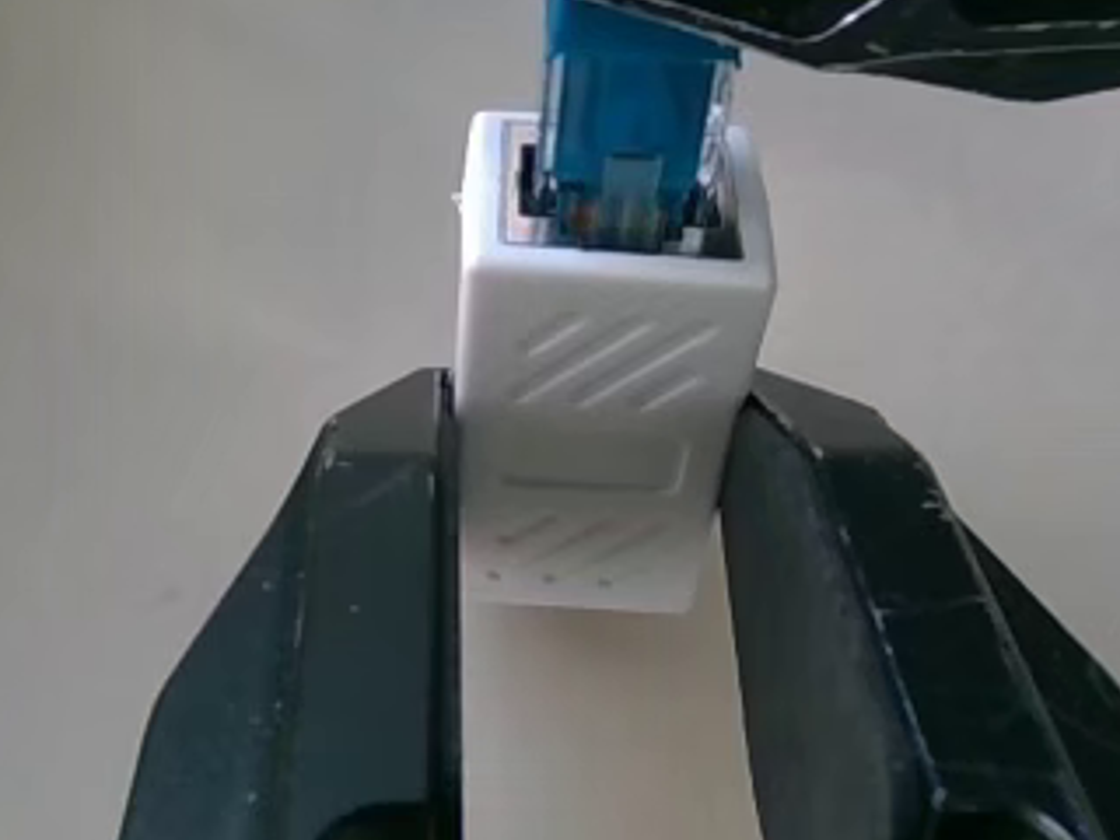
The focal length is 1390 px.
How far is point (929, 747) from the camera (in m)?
0.06
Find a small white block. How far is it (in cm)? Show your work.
Location: (607, 365)
Endpoints: (457, 355), (754, 372)
Size in pixels = sqrt((754 - 457)^2 + (372 - 355)^2) = 297 px
Physical size ≈ 1.9 cm
Depth = focal length * physical size / size in pixels = 1390 * 1.9 / 297 = 8.9 cm
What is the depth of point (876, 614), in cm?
6.8
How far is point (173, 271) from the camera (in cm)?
11.7
